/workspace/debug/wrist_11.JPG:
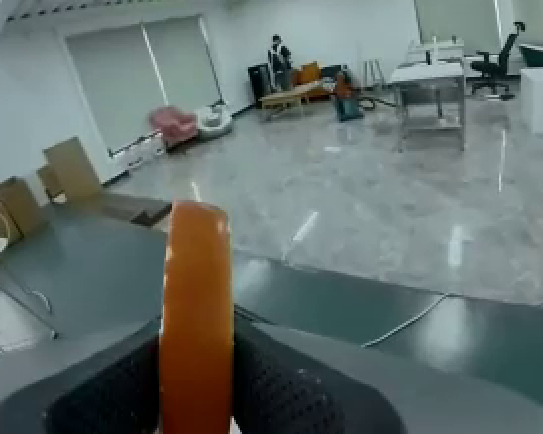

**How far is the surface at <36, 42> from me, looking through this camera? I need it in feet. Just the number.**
9.6

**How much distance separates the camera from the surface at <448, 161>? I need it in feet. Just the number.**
9.2

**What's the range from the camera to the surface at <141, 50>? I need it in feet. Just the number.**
15.2

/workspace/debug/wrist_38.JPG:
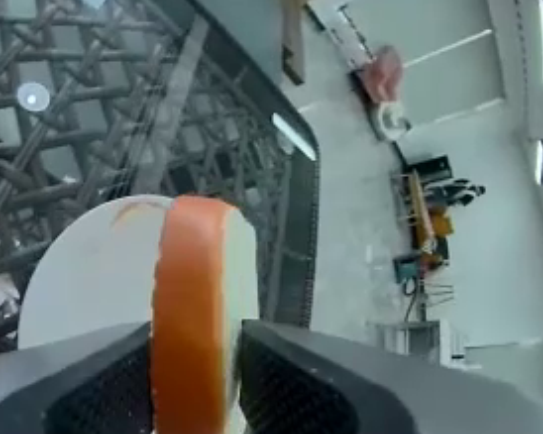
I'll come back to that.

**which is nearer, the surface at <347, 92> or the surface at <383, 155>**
surface at <347, 92>

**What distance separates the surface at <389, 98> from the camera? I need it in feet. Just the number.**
16.1

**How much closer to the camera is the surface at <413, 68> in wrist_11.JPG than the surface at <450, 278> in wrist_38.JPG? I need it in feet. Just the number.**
9.1

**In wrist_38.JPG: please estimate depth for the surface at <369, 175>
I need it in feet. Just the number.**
14.5

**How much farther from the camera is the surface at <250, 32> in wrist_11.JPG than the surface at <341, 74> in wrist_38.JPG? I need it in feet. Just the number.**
6.1

